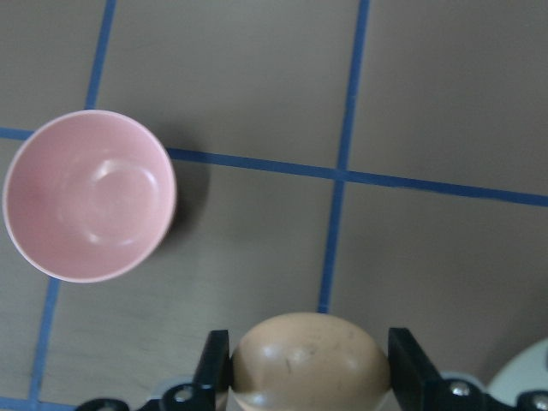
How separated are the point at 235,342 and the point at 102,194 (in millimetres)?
183

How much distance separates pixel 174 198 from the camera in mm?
338

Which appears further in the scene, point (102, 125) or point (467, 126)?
point (467, 126)

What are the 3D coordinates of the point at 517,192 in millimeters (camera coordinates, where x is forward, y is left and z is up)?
(369, -224, 12)

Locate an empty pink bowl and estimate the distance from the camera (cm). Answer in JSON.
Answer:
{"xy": [90, 196], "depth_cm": 37.0}

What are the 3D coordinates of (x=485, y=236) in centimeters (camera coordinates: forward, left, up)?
(36.6, -19.2, -3.0)

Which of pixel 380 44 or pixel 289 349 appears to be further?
pixel 380 44

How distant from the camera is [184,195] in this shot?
374mm

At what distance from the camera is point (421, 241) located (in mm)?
366

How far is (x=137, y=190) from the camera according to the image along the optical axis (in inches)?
14.44

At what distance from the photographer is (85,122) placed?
1.114 feet

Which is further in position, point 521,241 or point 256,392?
point 521,241

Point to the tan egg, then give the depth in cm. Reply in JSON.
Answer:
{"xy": [308, 359], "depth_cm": 13.9}

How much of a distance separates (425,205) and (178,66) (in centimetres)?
27.2

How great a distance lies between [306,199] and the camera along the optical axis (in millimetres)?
372

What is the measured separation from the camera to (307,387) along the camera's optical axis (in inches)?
5.29

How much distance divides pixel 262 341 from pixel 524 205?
1.069 feet

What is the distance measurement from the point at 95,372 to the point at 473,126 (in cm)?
41.9

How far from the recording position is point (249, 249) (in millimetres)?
368
